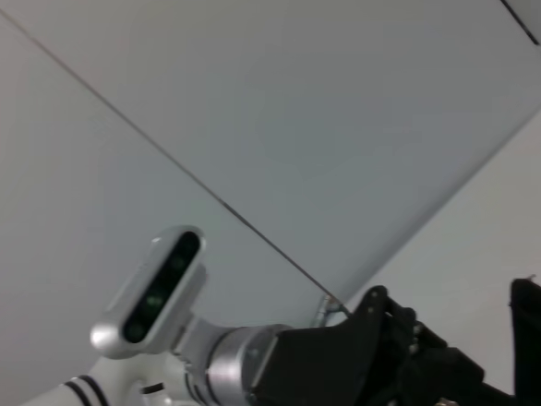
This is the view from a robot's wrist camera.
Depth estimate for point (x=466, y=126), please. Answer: 70.9 cm
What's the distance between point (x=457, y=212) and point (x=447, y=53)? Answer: 19.2 cm
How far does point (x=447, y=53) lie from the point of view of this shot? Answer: 67.8 cm
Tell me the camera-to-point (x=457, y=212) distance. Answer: 68.3 cm
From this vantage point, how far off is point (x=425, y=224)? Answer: 72.1 cm
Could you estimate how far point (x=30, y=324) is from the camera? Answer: 68.8 cm
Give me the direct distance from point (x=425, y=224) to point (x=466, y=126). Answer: 13.4 cm
